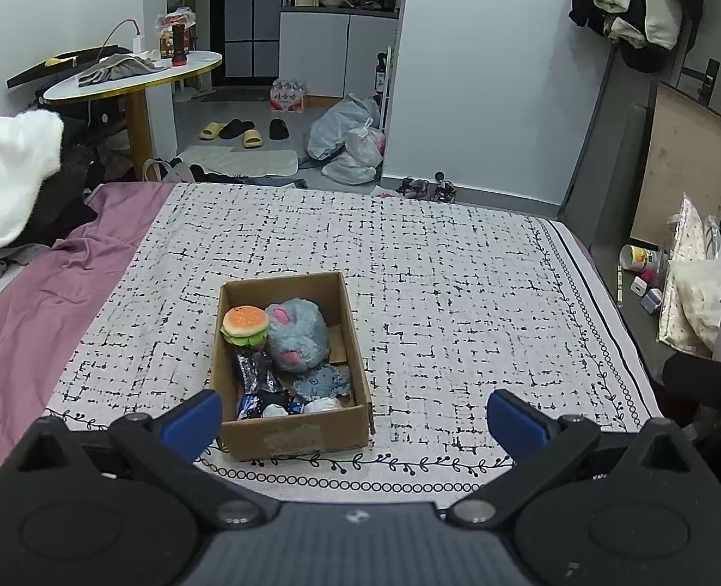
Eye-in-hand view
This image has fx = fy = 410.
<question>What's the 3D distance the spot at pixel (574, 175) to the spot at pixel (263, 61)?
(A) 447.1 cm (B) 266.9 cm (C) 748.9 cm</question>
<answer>B</answer>
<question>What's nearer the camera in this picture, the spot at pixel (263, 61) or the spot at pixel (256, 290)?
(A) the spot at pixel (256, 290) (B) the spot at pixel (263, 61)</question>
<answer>A</answer>
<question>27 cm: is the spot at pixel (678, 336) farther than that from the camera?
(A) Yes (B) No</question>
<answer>A</answer>
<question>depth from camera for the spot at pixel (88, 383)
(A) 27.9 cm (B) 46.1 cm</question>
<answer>B</answer>
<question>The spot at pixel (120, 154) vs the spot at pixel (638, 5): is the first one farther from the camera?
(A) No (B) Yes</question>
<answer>B</answer>
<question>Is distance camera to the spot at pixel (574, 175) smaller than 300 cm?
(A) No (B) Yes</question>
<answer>B</answer>
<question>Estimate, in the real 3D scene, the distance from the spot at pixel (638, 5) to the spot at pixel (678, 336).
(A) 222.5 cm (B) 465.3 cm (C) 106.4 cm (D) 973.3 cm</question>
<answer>C</answer>
